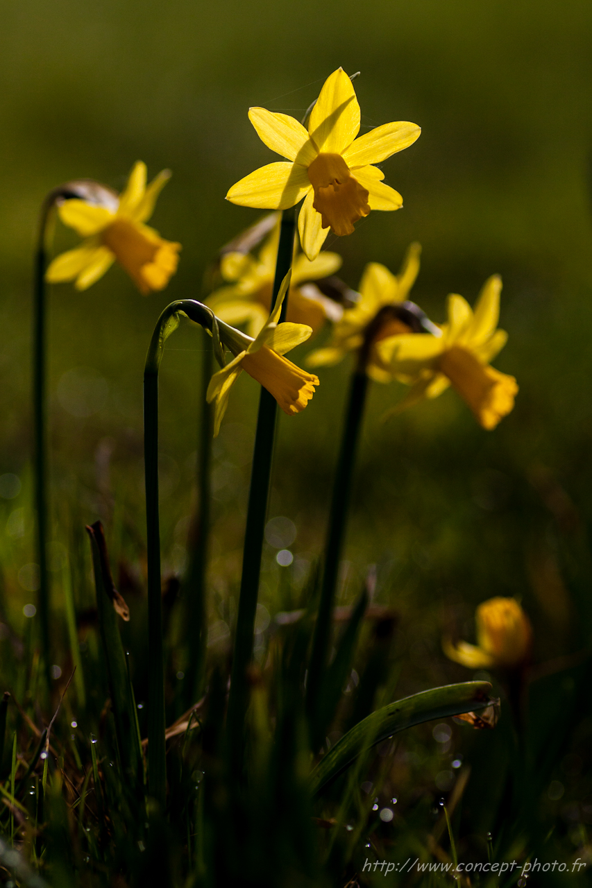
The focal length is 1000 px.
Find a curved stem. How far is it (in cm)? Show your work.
Pixel: (254, 525)
Opposite edges: (237, 769), (290, 209)
Size in the image = sqrt((290 - 237)**2 + (769 - 209)**2) = 563 px
Physical size ~ 17.0 cm
Distance from the camera = focal length * physical size / size in the image = 1000 * 17.0 / 563 = 30.2 cm
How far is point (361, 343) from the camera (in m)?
0.380
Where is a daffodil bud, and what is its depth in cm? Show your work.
Pixel: (495, 637)
Opposite edges: (458, 662), (526, 615)
Size in the image = sqrt((526 - 458)**2 + (662 - 615)**2) = 83 px
Physical size ~ 3.3 cm
Distance from the camera = focal length * physical size / size in the image = 1000 * 3.3 / 83 = 39.8 cm
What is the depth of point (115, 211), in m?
0.398
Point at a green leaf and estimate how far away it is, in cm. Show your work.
Pixel: (399, 722)
Opposite edges: (310, 775), (486, 681)
Size in the image = sqrt((486 - 310)**2 + (775 - 681)**2) = 200 px
Physical size ~ 6.1 cm
Distance from the camera = focal length * physical size / size in the image = 1000 * 6.1 / 200 = 30.5 cm
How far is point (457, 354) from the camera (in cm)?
38.7
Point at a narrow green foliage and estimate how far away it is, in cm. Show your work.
Pixel: (116, 668)
Opposite edges: (94, 524), (137, 798)
Size in the image = sqrt((137 - 94)**2 + (798 - 524)**2) = 277 px
Physical size ~ 8.7 cm
Distance from the camera = focal length * physical size / size in the image = 1000 * 8.7 / 277 = 31.4 cm
